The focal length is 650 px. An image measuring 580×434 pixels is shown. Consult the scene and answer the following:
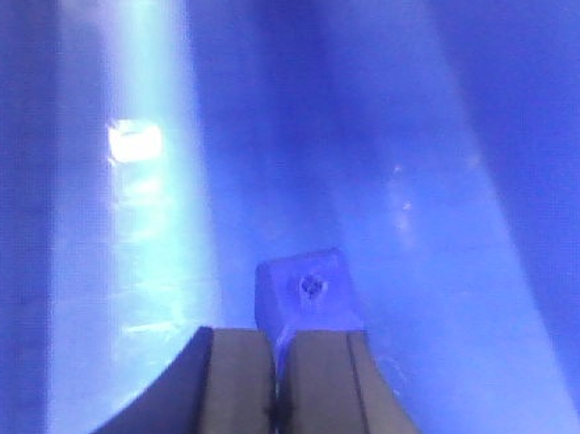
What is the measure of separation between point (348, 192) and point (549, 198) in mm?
122

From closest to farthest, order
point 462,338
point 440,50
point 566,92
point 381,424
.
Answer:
point 381,424, point 566,92, point 462,338, point 440,50

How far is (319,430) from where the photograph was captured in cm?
8.7

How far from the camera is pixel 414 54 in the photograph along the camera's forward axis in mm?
502

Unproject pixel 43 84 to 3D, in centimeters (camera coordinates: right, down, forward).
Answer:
(-17.7, -9.5, 46.0)

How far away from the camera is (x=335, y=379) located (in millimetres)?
102

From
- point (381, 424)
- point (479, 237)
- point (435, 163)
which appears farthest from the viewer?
point (435, 163)

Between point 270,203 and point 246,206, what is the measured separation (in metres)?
0.017

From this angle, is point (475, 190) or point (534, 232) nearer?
point (534, 232)

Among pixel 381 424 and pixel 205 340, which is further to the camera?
pixel 205 340

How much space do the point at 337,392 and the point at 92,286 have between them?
0.311 metres

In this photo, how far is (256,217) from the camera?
1.368 feet

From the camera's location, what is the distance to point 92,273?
387mm

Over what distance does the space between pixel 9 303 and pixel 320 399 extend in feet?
0.985

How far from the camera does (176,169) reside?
1.421 feet

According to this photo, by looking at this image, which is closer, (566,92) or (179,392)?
(179,392)

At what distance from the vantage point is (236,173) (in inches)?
17.11

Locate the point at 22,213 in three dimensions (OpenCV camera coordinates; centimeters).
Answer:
(-16.5, -0.2, 39.4)

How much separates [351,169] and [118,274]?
0.169 m

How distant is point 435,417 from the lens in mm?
356

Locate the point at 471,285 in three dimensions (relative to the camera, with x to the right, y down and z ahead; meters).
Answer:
(0.111, 0.042, 0.400)

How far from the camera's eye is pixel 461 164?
0.449m

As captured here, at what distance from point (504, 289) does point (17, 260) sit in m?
0.290
